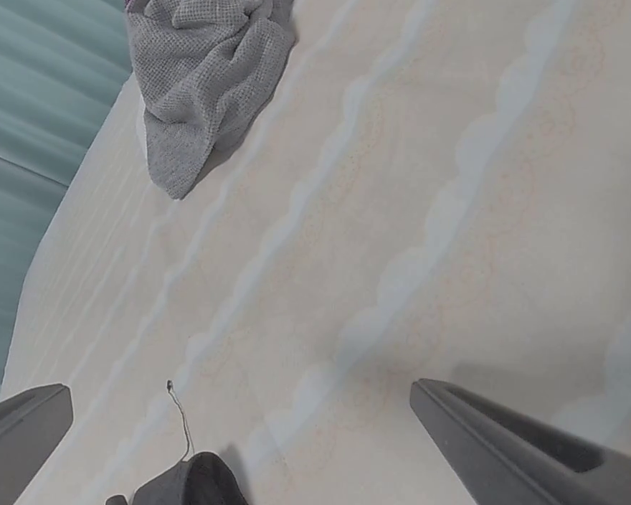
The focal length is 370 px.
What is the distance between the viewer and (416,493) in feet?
0.361

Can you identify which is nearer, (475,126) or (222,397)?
(475,126)

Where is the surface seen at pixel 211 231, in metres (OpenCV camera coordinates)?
(-0.072, -0.014, 0.251)

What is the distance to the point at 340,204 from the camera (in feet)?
0.575

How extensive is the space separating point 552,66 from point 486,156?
0.043m

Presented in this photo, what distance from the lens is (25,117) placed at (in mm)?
1125

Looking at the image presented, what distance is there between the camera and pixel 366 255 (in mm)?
156

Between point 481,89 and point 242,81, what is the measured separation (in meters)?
0.166

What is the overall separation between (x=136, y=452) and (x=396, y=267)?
214 millimetres

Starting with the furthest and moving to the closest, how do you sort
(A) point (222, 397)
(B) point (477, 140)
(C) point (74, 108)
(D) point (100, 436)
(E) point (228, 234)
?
(C) point (74, 108) > (D) point (100, 436) > (E) point (228, 234) > (A) point (222, 397) > (B) point (477, 140)

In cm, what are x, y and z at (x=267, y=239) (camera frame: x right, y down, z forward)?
(-2.6, -0.7, 20.4)

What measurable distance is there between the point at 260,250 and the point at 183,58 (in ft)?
0.543

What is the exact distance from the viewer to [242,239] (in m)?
0.221

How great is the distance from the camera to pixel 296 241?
18.8 centimetres

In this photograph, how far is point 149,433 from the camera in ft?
0.721

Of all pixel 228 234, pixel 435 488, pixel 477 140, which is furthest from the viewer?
pixel 228 234

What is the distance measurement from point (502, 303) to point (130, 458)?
0.248m

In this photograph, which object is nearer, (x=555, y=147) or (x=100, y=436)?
(x=555, y=147)

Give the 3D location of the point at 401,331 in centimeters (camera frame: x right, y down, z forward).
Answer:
(3.1, 2.8, 13.5)

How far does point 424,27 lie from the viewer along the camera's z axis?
0.170 metres

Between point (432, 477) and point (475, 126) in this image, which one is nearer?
point (432, 477)

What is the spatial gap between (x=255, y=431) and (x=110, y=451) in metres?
0.171

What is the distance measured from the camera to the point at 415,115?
0.522ft
